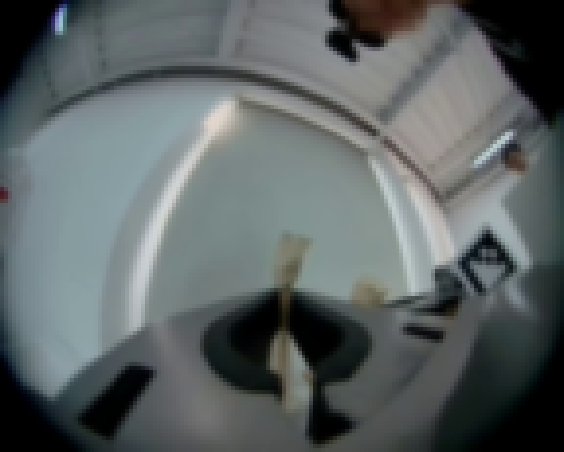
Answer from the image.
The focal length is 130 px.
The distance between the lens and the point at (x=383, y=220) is 0.92 m.
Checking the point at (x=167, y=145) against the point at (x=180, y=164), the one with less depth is the point at (x=167, y=145).
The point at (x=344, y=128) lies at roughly 1.20 m from the camera.
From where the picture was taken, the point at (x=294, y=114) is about 1.10 m away.
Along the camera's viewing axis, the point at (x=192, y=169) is 0.52 m out.
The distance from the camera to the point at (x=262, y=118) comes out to 0.91 m.
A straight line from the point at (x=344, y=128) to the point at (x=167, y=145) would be 1.61 m long.
